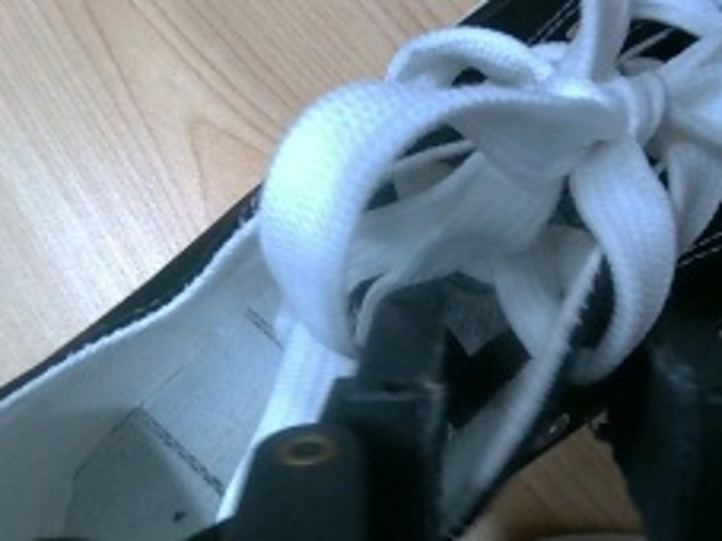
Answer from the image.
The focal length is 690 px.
Input: What's the camera's distance to the spot at [704, 421], in cm? Reply in plain English.
Output: The spot at [704, 421] sits about 6.8cm away.
Input: Taking 3cm as the threshold, is the spot at [701, 71] beyond it from the camera? True or false?
Output: true
Input: The spot at [640, 106] to the spot at [710, 138], how far, in cm? Reply in plain English.
Output: About 0.9cm.
Input: distance camera the spot at [640, 106]
Measure in cm. Reply in plain English.
Output: Approximately 7.3cm.
